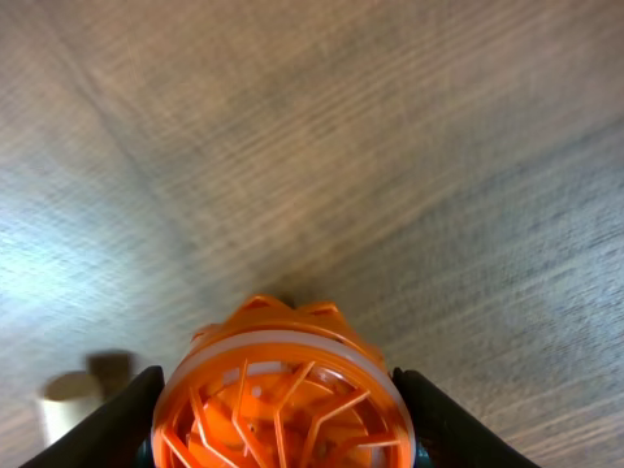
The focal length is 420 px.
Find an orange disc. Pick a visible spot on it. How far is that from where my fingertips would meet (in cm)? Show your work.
Where the fingertips would meet: pixel (288, 387), depth ≈ 9.5 cm
Orange disc: pixel (281, 398), depth ≈ 7.8 cm
Forward = object depth - fingertip depth = 7.8 - 9.5 = -1.7 cm
Right of the fingertips ≈ -0.1 cm
Down from the fingertips ≈ -0.4 cm
Straight-line distance = sqrt(forward^2 + right^2 + down^2) = sqrt((-1.7)^2 + (-0.1)^2 + (-0.4)^2) = 1.7 cm
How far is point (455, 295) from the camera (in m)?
0.118
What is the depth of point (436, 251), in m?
0.116
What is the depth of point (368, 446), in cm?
7.8
